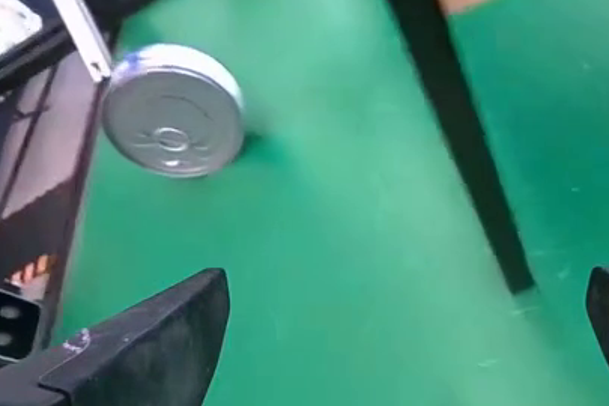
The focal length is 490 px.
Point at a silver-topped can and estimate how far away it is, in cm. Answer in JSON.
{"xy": [173, 125], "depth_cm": 31.1}
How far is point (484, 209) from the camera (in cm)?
16.2
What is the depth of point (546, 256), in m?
0.21
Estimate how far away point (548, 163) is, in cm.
23.9
